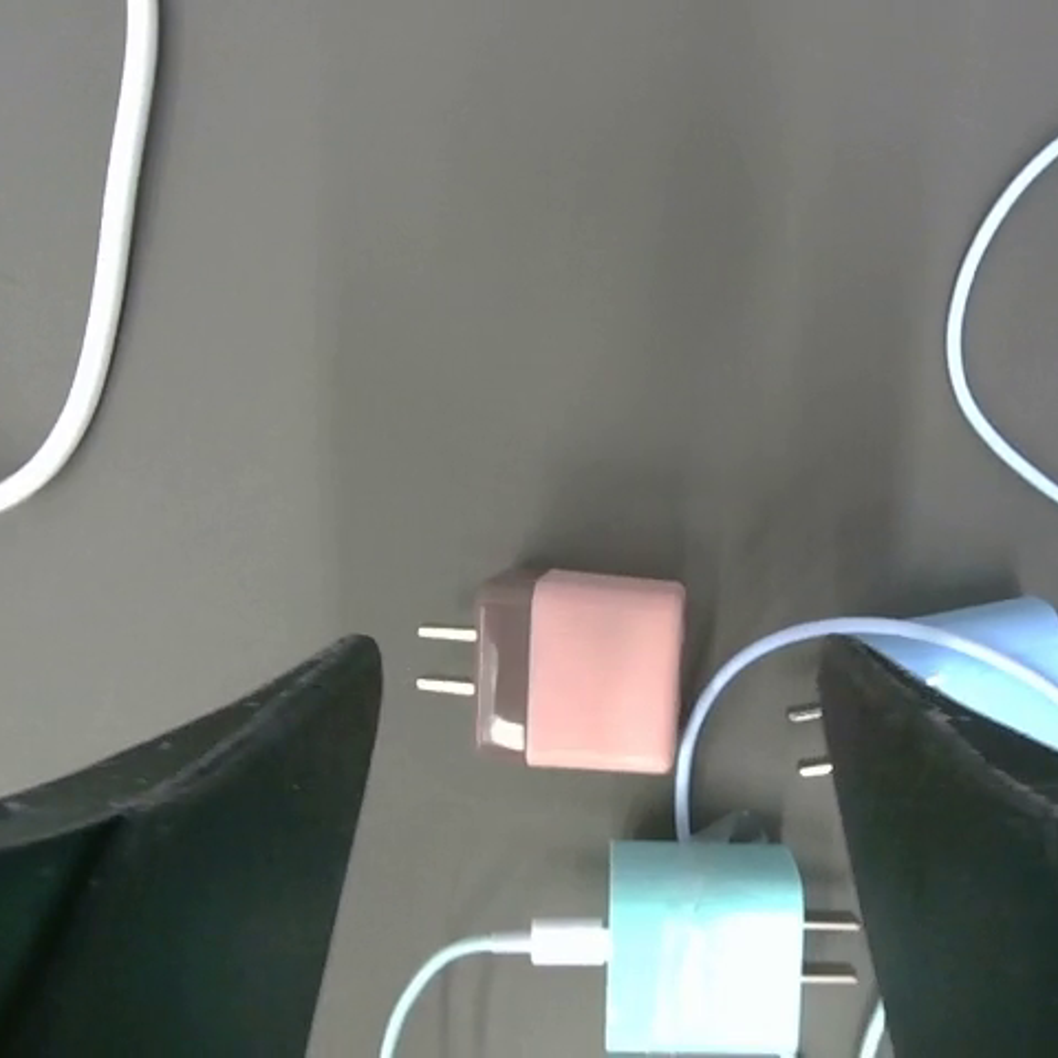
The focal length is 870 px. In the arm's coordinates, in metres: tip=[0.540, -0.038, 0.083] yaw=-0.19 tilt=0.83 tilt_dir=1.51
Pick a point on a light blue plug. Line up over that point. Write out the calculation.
Light blue plug: at (1030, 638)
Spot straight below the gripper: (625, 622)
Gap right in the image ≈ 0.083 m
Gap up in the image ≈ 0.000 m
Image right, in the arm's axes = (cos(yaw), sin(yaw)) = (cos(-0.19), sin(-0.19)) = (0.982, -0.189)
Image up, in the arm's axes = (-sin(yaw), cos(yaw)) = (0.189, 0.982)
Move = gap right × image right + gap up × image up = 0.083 × (0.982, -0.189) + 0.000 × (0.189, 0.982) = (0.082, -0.016) m
New position = tip + move = (0.540, -0.038) + (0.082, -0.016) = (0.622, -0.054) m
Length of the move = √(0.082² + (-0.016)²) = 0.084 m
Lined up before moving (within 0.02 m)? 0.084 ≥ 0.02, so no
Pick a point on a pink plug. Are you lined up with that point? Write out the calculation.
Pink plug: at (589, 668)
Spot straight below the gripper: (625, 622)
Gap right in the image ≈ -0.007 m
Gap up in the image ≈ -0.010 m
Image right, in the arm's axes = (cos(yaw), sin(yaw)) = (cos(-0.19), sin(-0.19)) = (0.982, -0.189)
Image up, in the arm's axes = (-sin(yaw), cos(yaw)) = (0.189, 0.982)
Move = gap right × image right + gap up × image up = -0.007 × (0.982, -0.189) + (-0.010) × (0.189, 0.982) = (-0.009, -0.008) m
New position = tip + move = (0.540, -0.038) + (-0.009, -0.008) = (0.531, -0.046) m
Length of the move = √((-0.009)² + (-0.008)²) = 0.012 m
Lined up (within 0.02 m)? 0.012 < 0.02, so yes
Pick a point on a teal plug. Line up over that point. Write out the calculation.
Teal plug: at (704, 944)
Spot straight below the gripper: (625, 622)
Gap right in the image ≈ 0.018 m
Gap up in the image ≈ -0.068 m
Image right, in the arm's axes = (cos(yaw), sin(yaw)) = (cos(-0.19), sin(-0.19)) = (0.982, -0.189)
Image up, in the arm's axes = (-sin(yaw), cos(yaw)) = (0.189, 0.982)
Move = gap right × image right + gap up × image up = 0.018 × (0.982, -0.189) + (-0.068) × (0.189, 0.982) = (0.005, -0.070) m
New position = tip + move = (0.540, -0.038) + (0.005, -0.070) = (0.545, -0.108) m
Length of the move = √(0.005² + (-0.070)²) = 0.070 m
Lined up before moving (within 0.02 m)? 0.070 ≥ 0.02, so no
